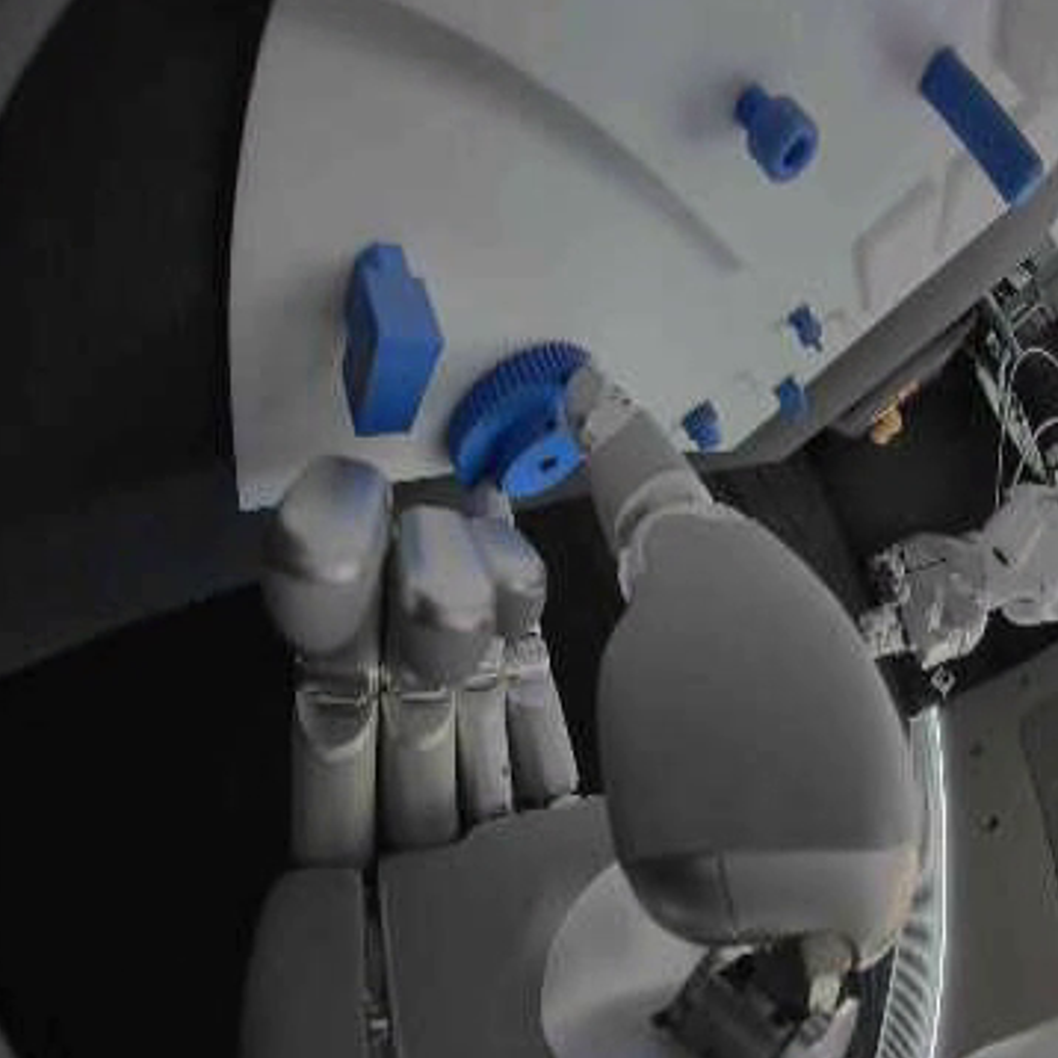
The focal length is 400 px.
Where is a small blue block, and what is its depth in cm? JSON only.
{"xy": [391, 329], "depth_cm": 5.6}
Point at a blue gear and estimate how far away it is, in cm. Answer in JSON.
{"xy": [509, 427], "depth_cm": 12.9}
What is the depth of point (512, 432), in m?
0.130
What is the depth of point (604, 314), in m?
0.119
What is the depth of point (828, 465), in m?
2.421
